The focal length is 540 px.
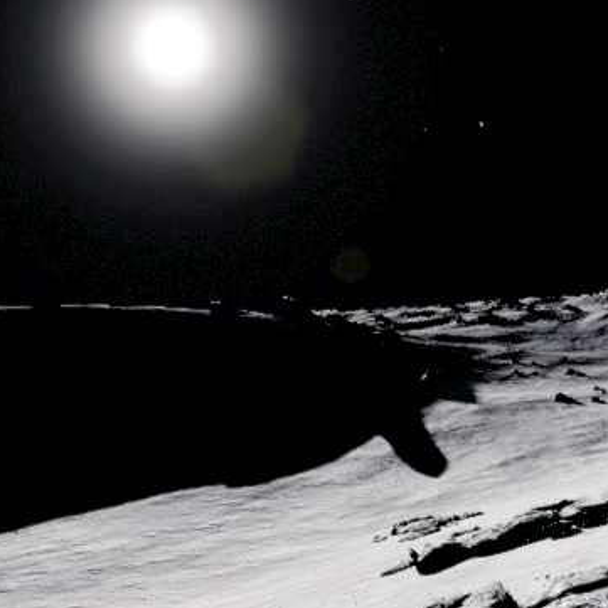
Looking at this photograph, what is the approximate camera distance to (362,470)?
154 ft

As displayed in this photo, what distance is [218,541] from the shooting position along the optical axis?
107 feet

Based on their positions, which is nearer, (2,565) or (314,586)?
(314,586)

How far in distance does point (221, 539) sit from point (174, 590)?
26.9ft

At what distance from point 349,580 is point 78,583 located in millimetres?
17366

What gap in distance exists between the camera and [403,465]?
45811mm

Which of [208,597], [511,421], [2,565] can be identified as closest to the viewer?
[208,597]

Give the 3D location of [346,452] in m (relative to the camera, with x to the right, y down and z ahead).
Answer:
(4.73, 15.62, 54.87)

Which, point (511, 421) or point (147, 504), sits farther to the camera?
point (511, 421)

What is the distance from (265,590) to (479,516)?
10.3m

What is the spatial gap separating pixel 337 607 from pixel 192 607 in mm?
11018

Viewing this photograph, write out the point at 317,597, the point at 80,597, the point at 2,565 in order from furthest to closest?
the point at 2,565, the point at 80,597, the point at 317,597

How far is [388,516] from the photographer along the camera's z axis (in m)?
31.8

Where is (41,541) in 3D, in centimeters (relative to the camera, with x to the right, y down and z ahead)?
(-1708, 1627, 3928)

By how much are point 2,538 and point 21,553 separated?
263 inches

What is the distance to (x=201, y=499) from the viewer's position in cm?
4438

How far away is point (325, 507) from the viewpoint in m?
37.2

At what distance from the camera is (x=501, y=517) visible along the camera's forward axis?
21513mm

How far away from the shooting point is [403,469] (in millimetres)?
44739

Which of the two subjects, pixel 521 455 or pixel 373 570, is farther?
pixel 521 455

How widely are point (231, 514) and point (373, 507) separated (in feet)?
33.8

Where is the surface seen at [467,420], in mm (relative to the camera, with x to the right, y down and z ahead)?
(18446, 13310, 57194)

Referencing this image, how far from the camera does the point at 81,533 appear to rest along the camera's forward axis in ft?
130
